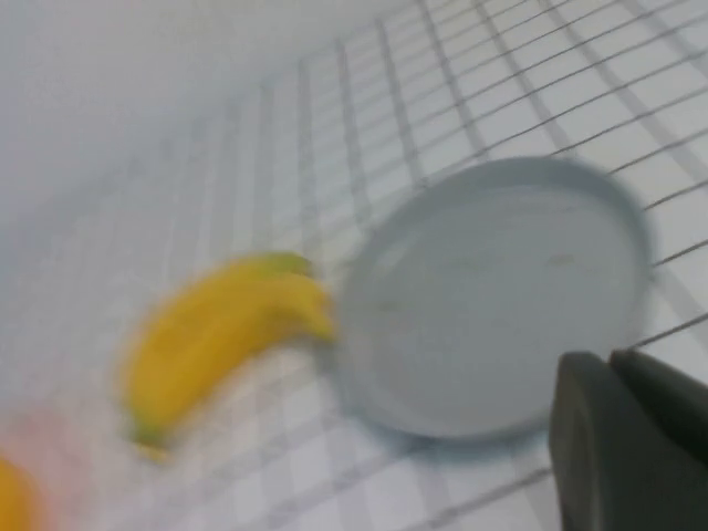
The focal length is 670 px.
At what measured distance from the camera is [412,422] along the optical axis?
1.104 feet

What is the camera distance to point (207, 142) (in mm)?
798

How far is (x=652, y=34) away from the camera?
17.90 inches

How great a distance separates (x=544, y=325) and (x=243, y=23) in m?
0.56

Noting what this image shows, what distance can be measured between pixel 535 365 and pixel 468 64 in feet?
1.08

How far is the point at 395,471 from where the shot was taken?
0.34 metres

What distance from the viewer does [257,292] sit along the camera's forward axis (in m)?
0.43

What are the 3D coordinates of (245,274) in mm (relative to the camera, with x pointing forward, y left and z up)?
(469, 75, 4)

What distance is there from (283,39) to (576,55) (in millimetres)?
380

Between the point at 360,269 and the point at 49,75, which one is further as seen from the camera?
the point at 49,75

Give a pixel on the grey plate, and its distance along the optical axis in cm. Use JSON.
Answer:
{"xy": [492, 292], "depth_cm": 36.3}

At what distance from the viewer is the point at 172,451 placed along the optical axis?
462 mm

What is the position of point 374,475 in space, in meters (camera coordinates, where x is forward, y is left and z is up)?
(0.342, -0.012, -0.099)

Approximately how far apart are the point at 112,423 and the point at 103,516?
81 millimetres

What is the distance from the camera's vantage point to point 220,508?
403 millimetres

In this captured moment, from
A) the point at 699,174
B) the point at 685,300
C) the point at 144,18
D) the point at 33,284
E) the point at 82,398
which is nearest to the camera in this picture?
the point at 685,300

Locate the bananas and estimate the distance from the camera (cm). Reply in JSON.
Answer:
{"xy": [216, 325], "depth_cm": 44.5}

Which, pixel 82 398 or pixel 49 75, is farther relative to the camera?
pixel 49 75

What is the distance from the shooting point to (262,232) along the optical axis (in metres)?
0.57
